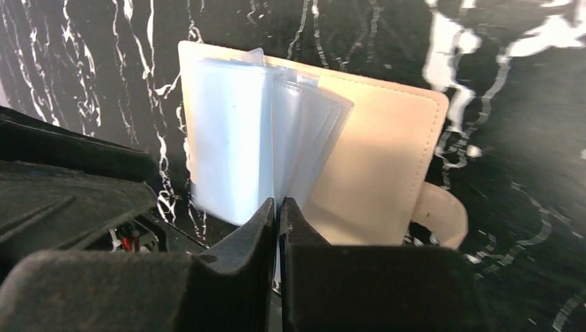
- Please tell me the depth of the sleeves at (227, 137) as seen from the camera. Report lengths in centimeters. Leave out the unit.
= 17.6
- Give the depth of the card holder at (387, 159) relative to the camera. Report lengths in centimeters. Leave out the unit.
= 14.1
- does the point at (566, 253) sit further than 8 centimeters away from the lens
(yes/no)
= Yes
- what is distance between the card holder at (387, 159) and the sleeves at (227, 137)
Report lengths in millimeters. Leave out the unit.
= 91
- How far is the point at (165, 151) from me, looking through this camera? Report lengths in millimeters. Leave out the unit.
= 251
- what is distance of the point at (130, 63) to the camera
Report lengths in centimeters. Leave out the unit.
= 23.9
